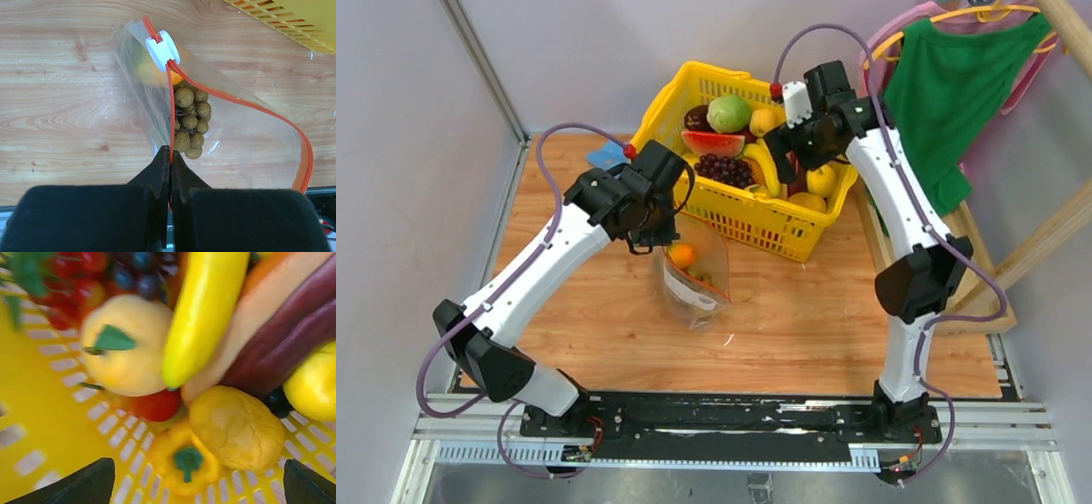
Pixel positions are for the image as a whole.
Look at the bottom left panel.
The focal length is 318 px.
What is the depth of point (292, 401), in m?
0.280
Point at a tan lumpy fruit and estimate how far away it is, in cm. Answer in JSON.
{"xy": [234, 427], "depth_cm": 25.1}
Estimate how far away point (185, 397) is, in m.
0.298
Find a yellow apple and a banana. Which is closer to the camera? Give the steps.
Yellow apple: at (332, 378), depth ≈ 25.2 cm
Banana: at (207, 297), depth ≈ 19.3 cm
Depths: 19.3 < 25.2
Closer to the camera: banana
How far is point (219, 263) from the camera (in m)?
0.187
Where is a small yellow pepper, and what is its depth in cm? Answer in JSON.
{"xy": [185, 464], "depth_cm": 30.2}
